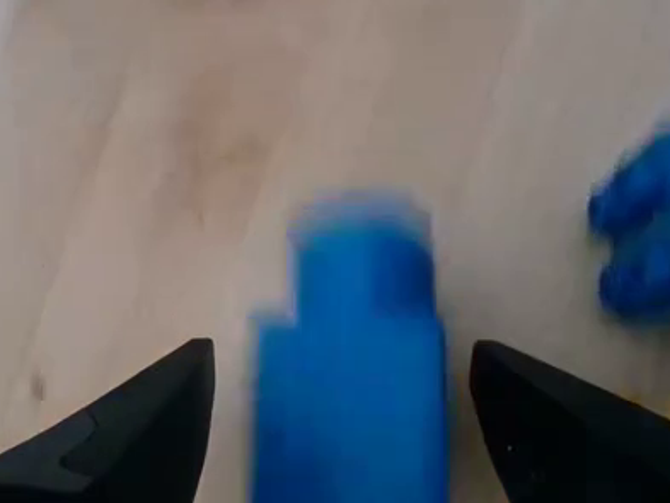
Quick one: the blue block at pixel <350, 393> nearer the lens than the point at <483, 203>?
yes
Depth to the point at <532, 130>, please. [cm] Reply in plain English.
Seen from the camera, the point at <532, 130> lies at a depth of 13.2 centimetres.
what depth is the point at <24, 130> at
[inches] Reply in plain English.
Looking through the camera, the point at <24, 130> is about 6.0 inches away.
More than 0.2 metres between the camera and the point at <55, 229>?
no
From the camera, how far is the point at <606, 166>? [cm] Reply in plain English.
From where the picture was taken, the point at <606, 166> is about 12.8 centimetres away.
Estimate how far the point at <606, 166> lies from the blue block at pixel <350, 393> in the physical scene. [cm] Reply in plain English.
A string stretched from the blue block at pixel <350, 393> to the point at <606, 166> would measure 7.9 centimetres.
